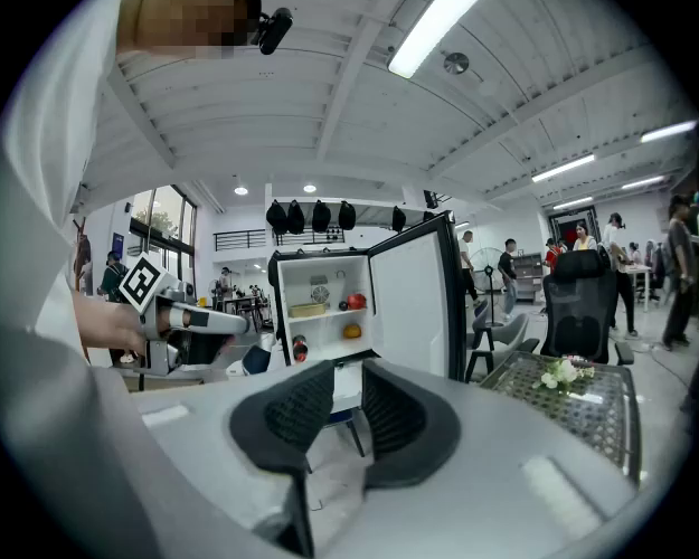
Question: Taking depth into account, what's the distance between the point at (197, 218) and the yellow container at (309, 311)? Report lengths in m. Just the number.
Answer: 6.34

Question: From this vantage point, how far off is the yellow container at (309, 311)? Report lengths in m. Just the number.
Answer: 0.73

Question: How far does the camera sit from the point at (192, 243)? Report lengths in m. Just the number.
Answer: 4.16

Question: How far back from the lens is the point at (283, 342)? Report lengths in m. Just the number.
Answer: 0.62

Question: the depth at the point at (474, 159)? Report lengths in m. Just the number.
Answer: 2.23

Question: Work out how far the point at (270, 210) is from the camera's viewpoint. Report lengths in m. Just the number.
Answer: 1.17

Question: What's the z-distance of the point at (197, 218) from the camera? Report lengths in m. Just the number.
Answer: 4.23

